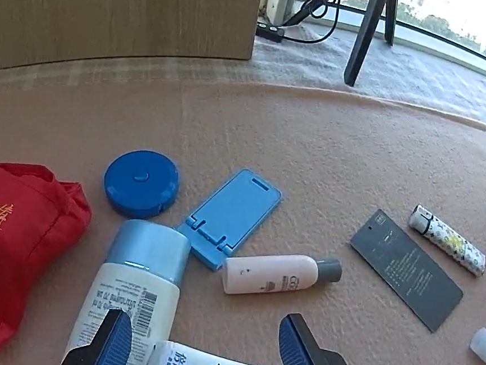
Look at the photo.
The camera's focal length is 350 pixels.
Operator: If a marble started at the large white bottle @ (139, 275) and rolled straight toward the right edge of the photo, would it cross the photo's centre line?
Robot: yes
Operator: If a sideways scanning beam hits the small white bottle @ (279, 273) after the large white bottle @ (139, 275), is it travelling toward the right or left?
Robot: right
